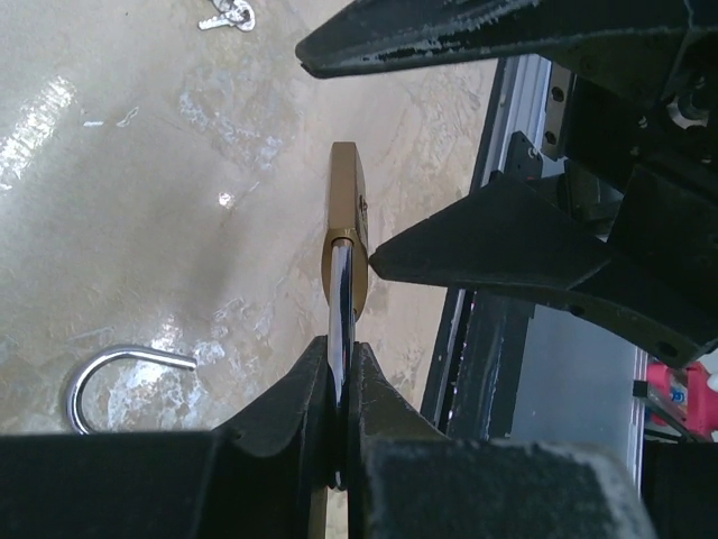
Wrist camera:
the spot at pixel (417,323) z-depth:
40.9 centimetres
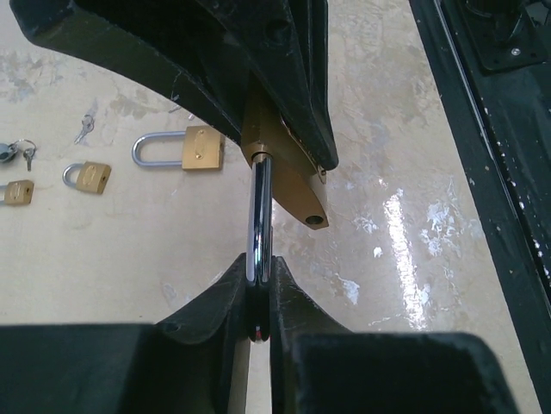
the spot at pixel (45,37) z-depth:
8.7 centimetres
